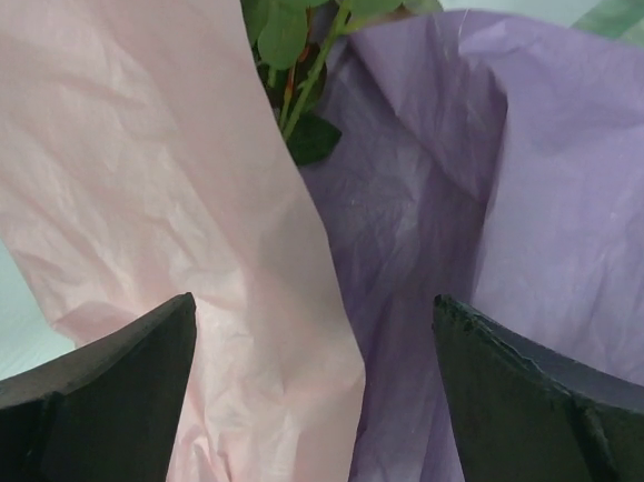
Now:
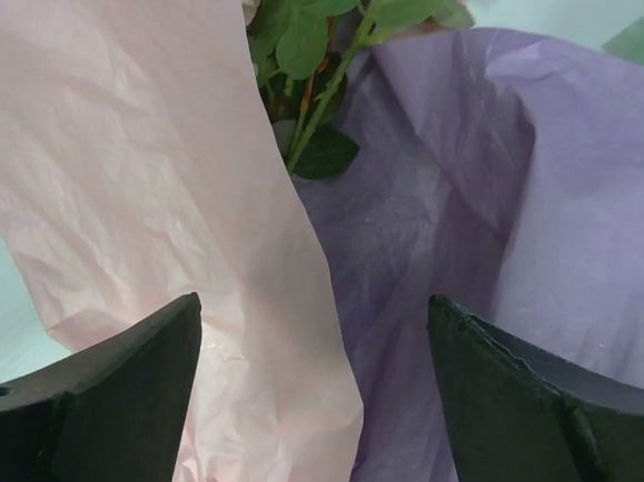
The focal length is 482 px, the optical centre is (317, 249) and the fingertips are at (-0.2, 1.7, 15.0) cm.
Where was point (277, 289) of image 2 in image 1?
[278, 262]
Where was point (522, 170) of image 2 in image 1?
[497, 137]
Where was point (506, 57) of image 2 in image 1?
[477, 35]
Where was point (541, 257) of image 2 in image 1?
[518, 212]
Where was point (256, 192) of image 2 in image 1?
[255, 170]
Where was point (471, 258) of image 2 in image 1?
[453, 232]
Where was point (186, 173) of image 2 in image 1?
[184, 160]
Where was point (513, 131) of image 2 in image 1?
[486, 102]
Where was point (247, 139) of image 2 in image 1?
[245, 122]
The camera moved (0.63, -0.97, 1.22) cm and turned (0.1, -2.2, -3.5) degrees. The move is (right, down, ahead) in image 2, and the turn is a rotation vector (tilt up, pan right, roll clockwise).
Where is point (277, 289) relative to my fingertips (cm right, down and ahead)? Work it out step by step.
Same point in image 1: (278, 262)
Lens distortion: small
Without the rotation = (278, 262) rotated by (-0.1, 2.2, 3.5) degrees = (296, 261)
Shift in y = 261 - 289 = -28 px
Pixels from centre = 261 - 249 = 12 px
Depth = (focal length * move down - pixels from centre * move ahead) / shift = (482 * (-0.97) - 12 * 1.22) / (-28) = (-467.54 - 14.64) / (-28) = -482.18 / (-28) = 17.2 cm
Right of the camera = (x - centre x) * depth / focal length = (277 - 317) * 17.2 / 482 = -1.4 cm
Down from the camera = (y - centre y) * depth / focal length = (289 - 249) * 17.2 / 482 = 1.4 cm
From the fingertips = (right, down, depth) - fingertips = (-1.4, 1.4, 17.2) - (-0.2, 1.7, 15.0) = (-1.2, -0.3, 2.2) cm
If I closed now, would that point be between the fingertips? no
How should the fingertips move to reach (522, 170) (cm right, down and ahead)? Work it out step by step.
Same point in image 1: (497, 137)
Lens distortion: small
Without the rotation = (497, 137) rotated by (-0.1, 2.2, 3.5) degrees = (525, 148)
Shift in y = 148 - 170 = -22 px
Pixels from centre = 148 - 249 = -101 px
Depth = (focal length * move down - pixels from centre * move ahead) / shift = (482 * (-0.97) - (-101) * 1.22) / (-22) = (-467.54 - (-123.22)) / (-22) = -344.32 / (-22) = 15.7 cm
Right of the camera = (x - centre x) * depth / focal length = (522 - 317) * 15.7 / 482 = 6.7 cm
Down from the camera = (y - centre y) * depth / focal length = (170 - 249) * 15.7 / 482 = -2.6 cm
From the fingertips = (right, down, depth) - fingertips = (6.7, -2.6, 15.7) - (-0.2, 1.7, 15.0) = (6.9, -4.3, 0.7) cm
If I closed now, would that point be between the fingertips? no
